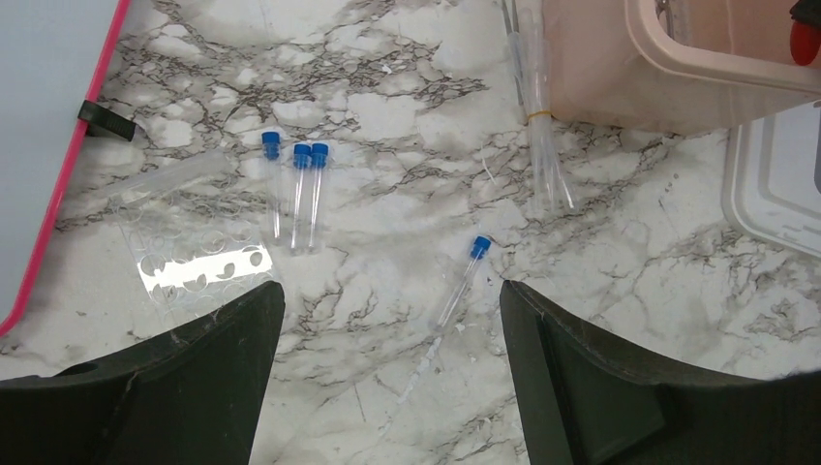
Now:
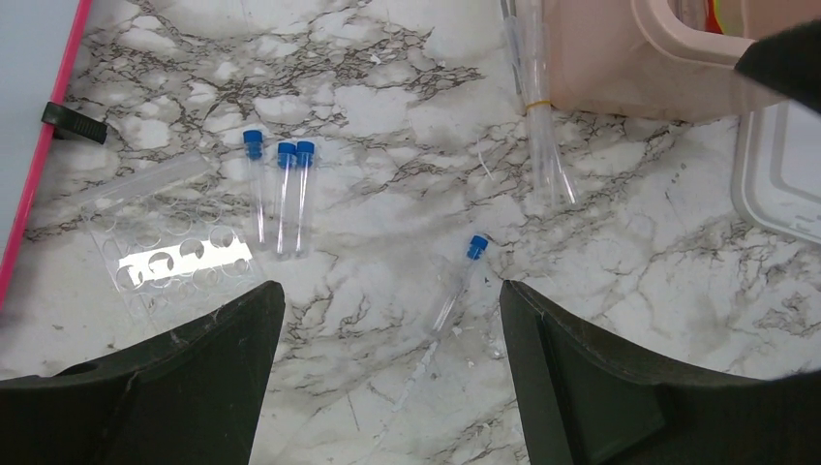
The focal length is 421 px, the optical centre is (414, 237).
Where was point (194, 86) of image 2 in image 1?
[216, 90]
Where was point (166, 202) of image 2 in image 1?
[187, 198]
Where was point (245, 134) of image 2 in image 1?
[263, 135]
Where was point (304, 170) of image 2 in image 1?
[318, 170]
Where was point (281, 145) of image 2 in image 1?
[297, 147]
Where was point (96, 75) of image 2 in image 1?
[126, 77]
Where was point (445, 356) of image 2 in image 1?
[449, 351]
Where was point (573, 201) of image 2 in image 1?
[572, 207]
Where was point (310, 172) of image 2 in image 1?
[323, 173]
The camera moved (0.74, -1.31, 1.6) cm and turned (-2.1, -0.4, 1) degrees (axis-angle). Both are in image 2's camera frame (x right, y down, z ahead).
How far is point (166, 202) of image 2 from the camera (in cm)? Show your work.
In image 1: (187, 198)
Lens distortion: small
With the camera's turn undone = (187, 198) rotated by (2.1, 0.4, -1) degrees = (189, 187)
Parallax in x = 189 − 166 = 23 px
Pixels from centre = 189 − 414 = -225 px
Depth = (focal length × move right − pixels from centre × move ahead) ÷ parallax = (421 × 0.74 − (-225) × 1.6) ÷ 23 = (311.54 − (-360)) ÷ 23 = 671.54 ÷ 23 = 29.2 cm
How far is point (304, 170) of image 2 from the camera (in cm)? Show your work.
In image 1: (318, 170)
Lens distortion: small
With the camera's turn undone = (318, 170) rotated by (2.1, 0.4, -1) degrees = (319, 156)
Parallax in x = 319 − 304 = 15 px
Pixels from centre = 319 − 414 = -95 px
Depth = (focal length × move right − pixels from centre × move ahead) ÷ parallax = (421 × 0.74 − (-95) × 1.6) ÷ 15 = (311.54 − (-152)) ÷ 15 = 463.54 ÷ 15 = 30.9 cm
